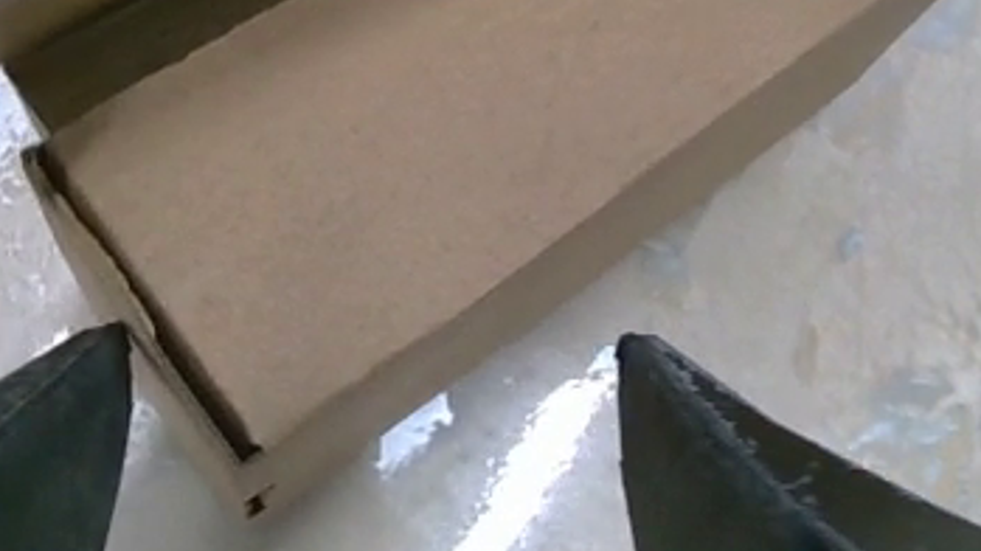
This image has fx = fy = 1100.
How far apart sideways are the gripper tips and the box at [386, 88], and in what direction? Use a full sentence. I need to move sideways to line up with the box, and the move is 2 mm right.
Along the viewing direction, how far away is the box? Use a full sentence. Seen from the camera, the box lies at a depth of 152 mm.
